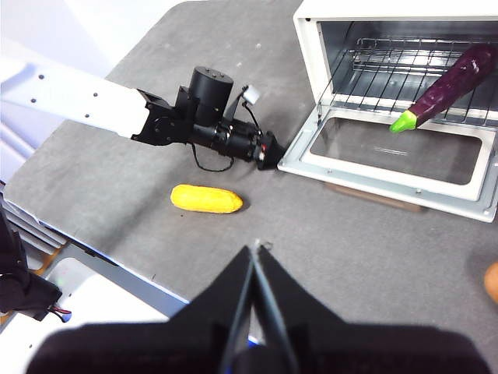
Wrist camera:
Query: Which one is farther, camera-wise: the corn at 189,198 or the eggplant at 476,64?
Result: Probably the corn.
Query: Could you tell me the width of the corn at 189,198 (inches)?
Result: Probably around 1.5 inches.
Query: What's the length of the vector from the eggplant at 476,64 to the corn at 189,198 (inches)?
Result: ~17.3 inches
